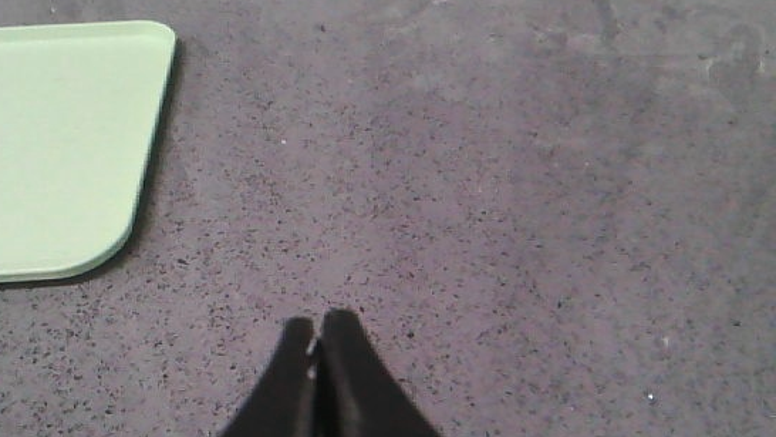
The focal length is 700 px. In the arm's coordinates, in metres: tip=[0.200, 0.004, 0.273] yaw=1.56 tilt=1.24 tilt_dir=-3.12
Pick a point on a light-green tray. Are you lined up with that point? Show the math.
Light-green tray: pixel (2, 150)
Going straight down, the gripper lands: below the picture
Error right in the picture ≈ -0.221 m
Error up in the picture ≈ 0.285 m
Picture right, in the arm's axes = (cos(yaw), sin(yaw)) = (cos(1.56), sin(1.56)) = (0.011, 1.000)
Picture up, in the arm's axes = (-sin(yaw), cos(yaw)) = (-1.000, 0.011)
Move = error right * picture right + error up * picture up = -0.221 * (0.011, 1.000) + 0.285 * (-1.000, 0.011) = (-0.287, -0.218) m
New position = tip + move = (0.200, 0.004) + (-0.287, -0.218) = (-0.087, -0.214) m
Length of the move = sqrt((-0.287)^2 + (-0.218)^2) = 0.360 m
Lined up (within 0.02 m)? 0.360 >= 0.02, so no
